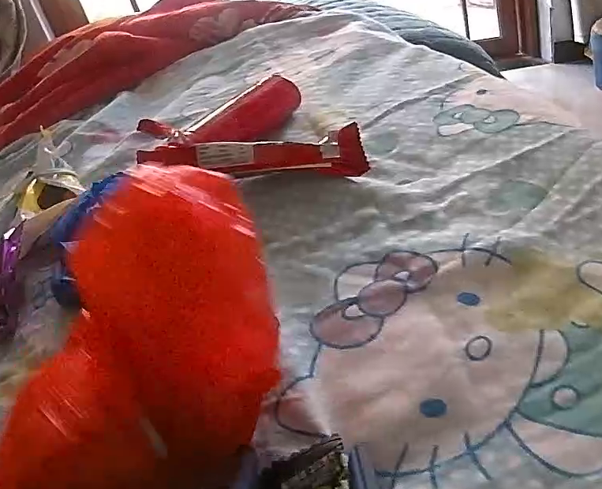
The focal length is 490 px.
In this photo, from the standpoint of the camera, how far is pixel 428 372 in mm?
131

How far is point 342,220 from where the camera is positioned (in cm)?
19.7

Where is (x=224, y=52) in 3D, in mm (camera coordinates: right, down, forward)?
(-71, -187, 436)

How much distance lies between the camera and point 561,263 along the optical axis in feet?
0.495

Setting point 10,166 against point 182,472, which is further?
point 10,166

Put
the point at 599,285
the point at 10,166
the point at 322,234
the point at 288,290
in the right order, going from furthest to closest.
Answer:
the point at 10,166
the point at 322,234
the point at 288,290
the point at 599,285

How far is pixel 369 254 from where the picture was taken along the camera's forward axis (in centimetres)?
17.7

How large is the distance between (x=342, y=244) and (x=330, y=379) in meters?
0.064

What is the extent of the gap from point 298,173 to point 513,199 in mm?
100

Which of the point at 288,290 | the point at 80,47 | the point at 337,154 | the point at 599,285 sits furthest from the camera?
the point at 80,47

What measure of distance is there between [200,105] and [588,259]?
290 millimetres

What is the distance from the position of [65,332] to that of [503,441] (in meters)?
0.173

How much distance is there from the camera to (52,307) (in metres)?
0.204

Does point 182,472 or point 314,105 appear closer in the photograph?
point 182,472

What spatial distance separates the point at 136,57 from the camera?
464 millimetres

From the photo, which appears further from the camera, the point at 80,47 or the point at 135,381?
the point at 80,47

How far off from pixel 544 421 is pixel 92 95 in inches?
19.15

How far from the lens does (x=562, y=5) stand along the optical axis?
1557 mm

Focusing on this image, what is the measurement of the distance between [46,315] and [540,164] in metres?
0.233

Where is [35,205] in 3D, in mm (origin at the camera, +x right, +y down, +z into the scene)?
(-155, -29, 255)

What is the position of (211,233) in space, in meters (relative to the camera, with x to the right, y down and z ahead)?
(-0.020, -0.003, 0.109)

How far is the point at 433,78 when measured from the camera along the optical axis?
0.294m

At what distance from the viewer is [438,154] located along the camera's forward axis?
8.69 inches
